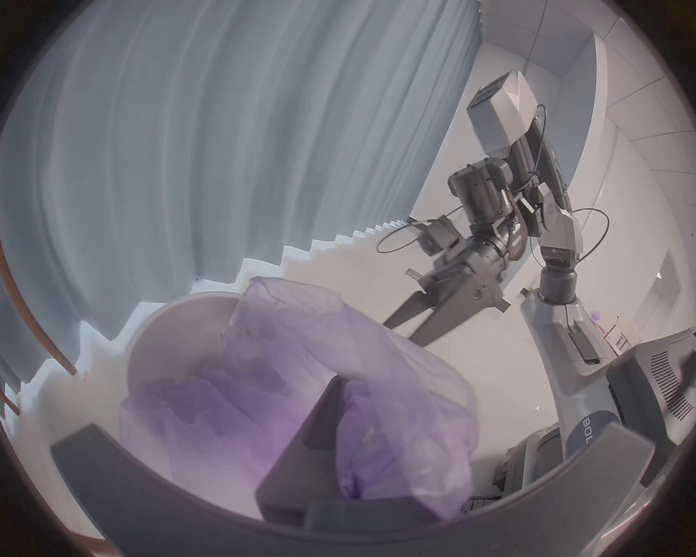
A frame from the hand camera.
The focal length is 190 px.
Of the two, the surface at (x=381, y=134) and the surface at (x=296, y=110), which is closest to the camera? The surface at (x=296, y=110), it seems.
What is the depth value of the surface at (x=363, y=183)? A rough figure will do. 933 millimetres or so.
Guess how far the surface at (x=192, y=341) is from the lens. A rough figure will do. Around 247 millimetres.
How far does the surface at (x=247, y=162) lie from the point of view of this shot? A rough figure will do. 364 millimetres from the camera.
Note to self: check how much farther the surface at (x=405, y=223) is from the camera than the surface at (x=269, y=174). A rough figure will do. Close to 1748 millimetres.
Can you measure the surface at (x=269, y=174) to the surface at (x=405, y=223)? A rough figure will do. Just about 2028 millimetres.
